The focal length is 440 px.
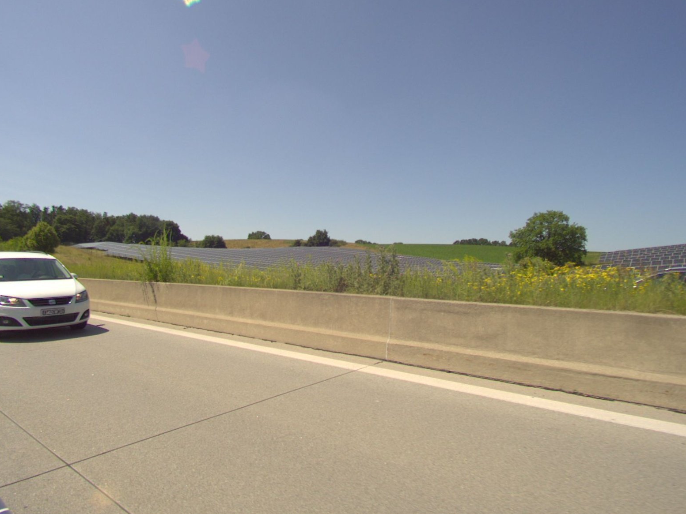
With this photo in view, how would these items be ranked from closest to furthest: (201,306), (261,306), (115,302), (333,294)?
(333,294) → (261,306) → (201,306) → (115,302)

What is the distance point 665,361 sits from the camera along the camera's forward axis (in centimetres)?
463

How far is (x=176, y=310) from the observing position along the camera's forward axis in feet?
32.9

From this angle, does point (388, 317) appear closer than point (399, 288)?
Yes

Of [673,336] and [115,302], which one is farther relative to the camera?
[115,302]

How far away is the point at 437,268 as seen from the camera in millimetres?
8450

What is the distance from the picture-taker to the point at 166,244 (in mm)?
11598

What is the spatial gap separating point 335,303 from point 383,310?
96 cm

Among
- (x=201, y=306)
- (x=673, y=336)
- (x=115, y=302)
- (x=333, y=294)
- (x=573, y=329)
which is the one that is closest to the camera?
(x=673, y=336)

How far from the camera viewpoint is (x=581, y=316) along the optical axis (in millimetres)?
5095

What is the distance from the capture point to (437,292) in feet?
23.0

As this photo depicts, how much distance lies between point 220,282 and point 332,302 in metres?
5.06

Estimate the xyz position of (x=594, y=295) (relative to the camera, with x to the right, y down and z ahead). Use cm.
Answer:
(317, 48, 581)

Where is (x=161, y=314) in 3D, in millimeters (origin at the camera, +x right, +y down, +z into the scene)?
(-4366, 1343, 10298)

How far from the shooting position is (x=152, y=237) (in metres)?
11.5

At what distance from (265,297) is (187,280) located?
3.04 m

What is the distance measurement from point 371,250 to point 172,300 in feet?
15.8

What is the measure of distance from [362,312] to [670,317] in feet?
12.3

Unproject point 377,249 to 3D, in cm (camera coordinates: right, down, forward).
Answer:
(70, -16, 900)

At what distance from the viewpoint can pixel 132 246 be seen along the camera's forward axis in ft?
35.8

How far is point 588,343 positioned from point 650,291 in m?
1.69

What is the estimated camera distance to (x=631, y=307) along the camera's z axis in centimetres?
519

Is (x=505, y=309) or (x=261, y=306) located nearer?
(x=505, y=309)
